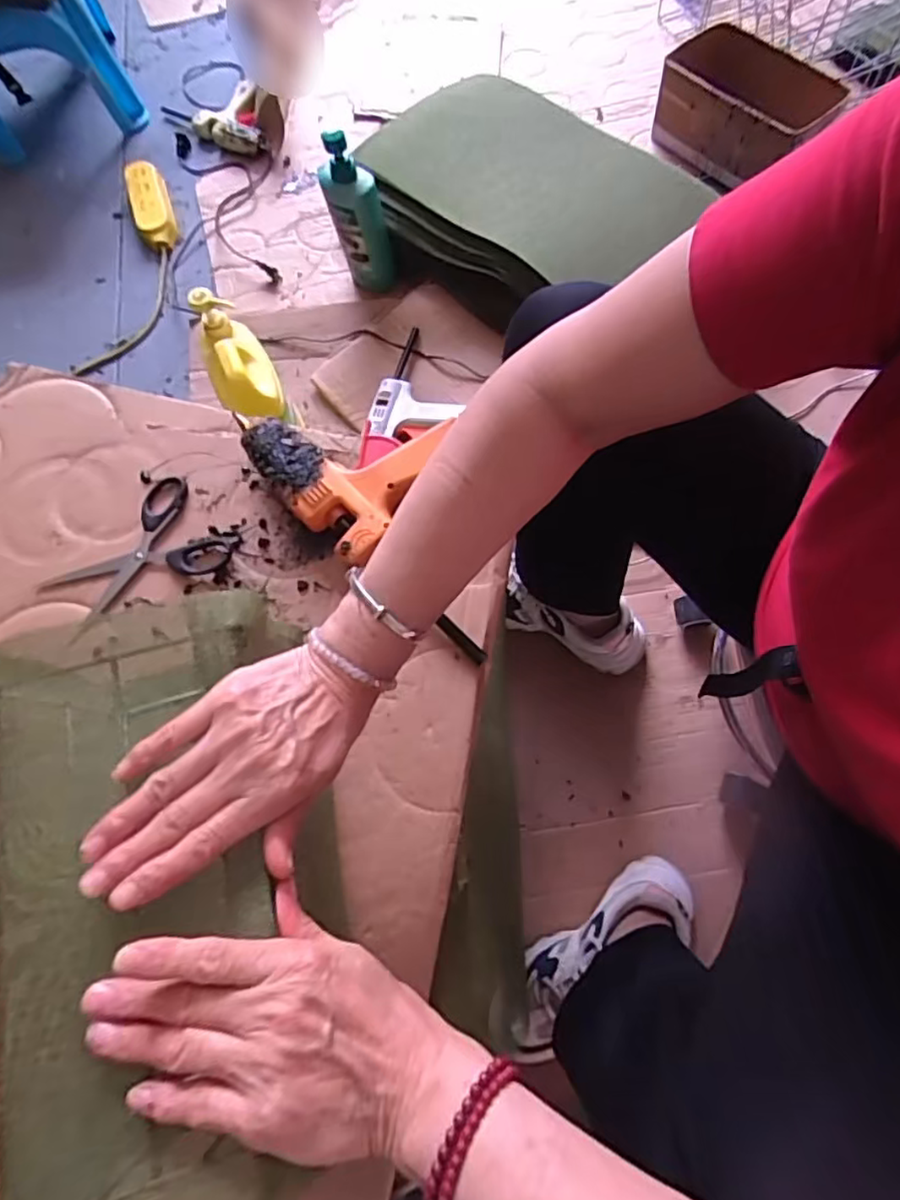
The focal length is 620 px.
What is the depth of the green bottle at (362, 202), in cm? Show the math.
Opposite edges: (331, 130), (385, 293)
Actual span across the line of sight ≈ 26.1 cm
Span in the image = sqrt((385 - 331)^2 + (293 - 130)^2) = 172 px
Distance = focal length * actual span / span in the image = 620 * 26.1 / 172 = 94.1 cm
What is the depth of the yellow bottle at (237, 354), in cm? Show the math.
Opposite edges: (204, 287), (261, 418)
Actual span across the line of sight ≈ 17.5 cm
Span in the image = sqrt((261 - 204)^2 + (418 - 287)^2) = 143 px
Distance = focal length * actual span / span in the image = 620 * 17.5 / 143 = 75.9 cm
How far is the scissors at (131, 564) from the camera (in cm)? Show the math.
Opposite edges: (44, 594), (173, 476)
Actual span across the line of sight ≈ 14.5 cm
Span in the image = sqrt((173 - 44)^2 + (594 - 476)^2) = 175 px
Distance = focal length * actual span / span in the image = 620 * 14.5 / 175 = 51.4 cm
